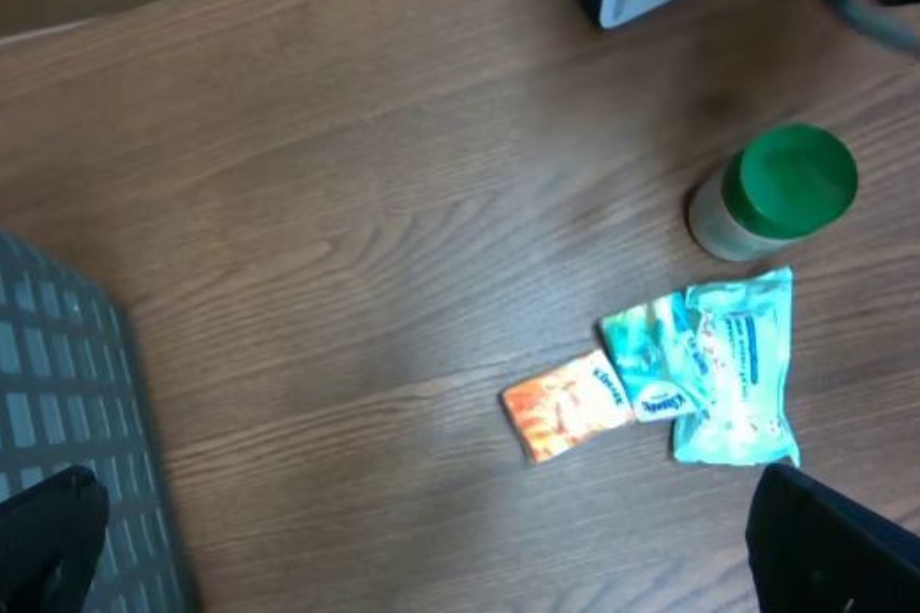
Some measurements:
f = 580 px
how far away is the orange packet from the camera in this shot
(in m) Just the number.
0.374
How much left-right adjustment before the fingers are lined up with the orange packet in m? Just the number. Count right as positive.
0.103
